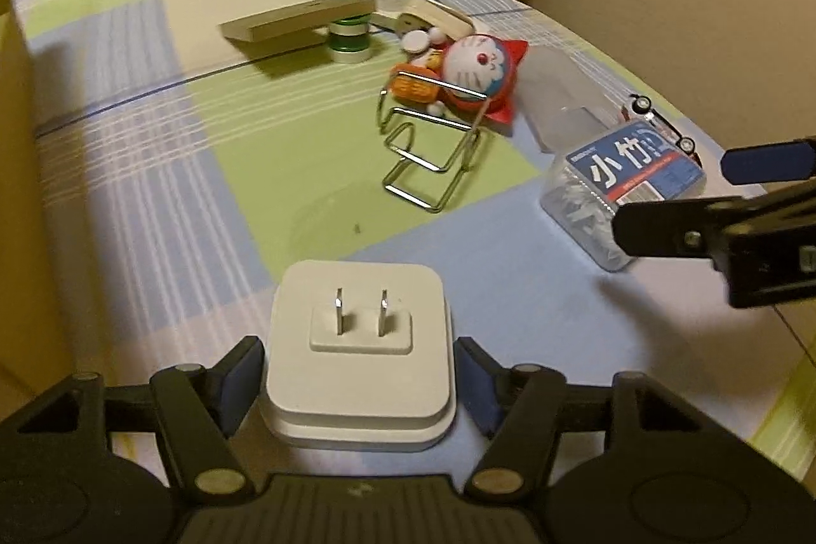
<question>How wide must the gripper open to fit around the white plug adapter (cm)?</question>
<answer>I'd say 5.5 cm.</answer>
